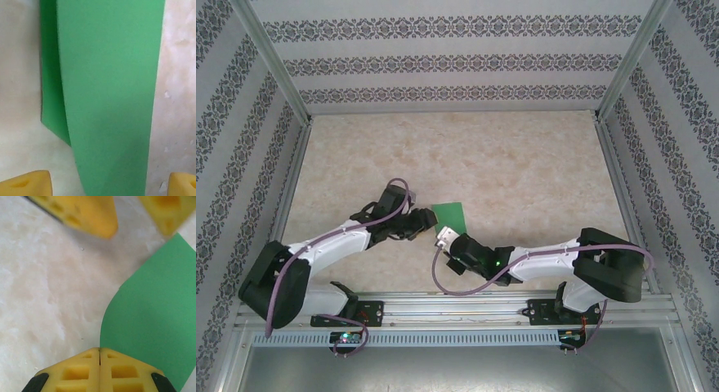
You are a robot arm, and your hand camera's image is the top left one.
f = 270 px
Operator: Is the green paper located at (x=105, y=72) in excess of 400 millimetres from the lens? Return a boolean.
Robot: false
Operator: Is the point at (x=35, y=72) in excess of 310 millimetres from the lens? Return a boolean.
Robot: false
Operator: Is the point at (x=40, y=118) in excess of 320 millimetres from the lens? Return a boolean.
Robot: false
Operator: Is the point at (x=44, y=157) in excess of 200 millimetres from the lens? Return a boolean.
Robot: false
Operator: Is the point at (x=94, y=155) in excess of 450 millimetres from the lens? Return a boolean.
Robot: false
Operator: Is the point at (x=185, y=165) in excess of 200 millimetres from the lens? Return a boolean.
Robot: true
